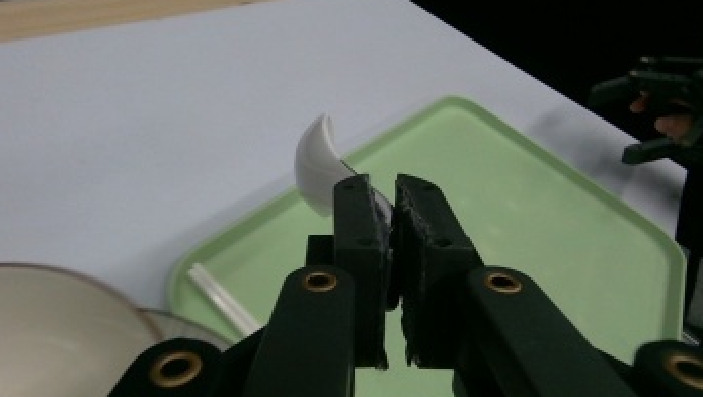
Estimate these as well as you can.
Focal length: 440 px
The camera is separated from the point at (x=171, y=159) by 11.7 in.
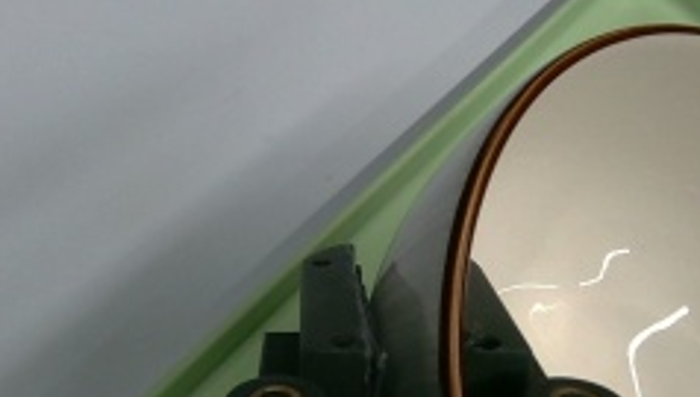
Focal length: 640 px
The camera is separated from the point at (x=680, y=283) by 6.9 in.
